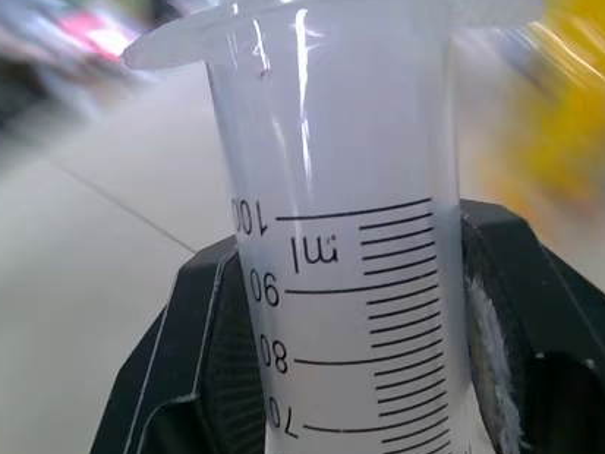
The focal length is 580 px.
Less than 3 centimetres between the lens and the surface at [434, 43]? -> no
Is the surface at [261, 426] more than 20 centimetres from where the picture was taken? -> no
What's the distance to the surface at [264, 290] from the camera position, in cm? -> 8.3 centimetres
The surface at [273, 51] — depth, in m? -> 0.075 metres
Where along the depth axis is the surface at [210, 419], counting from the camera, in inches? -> 2.5 inches
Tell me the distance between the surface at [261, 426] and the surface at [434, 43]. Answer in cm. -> 6.0 centimetres
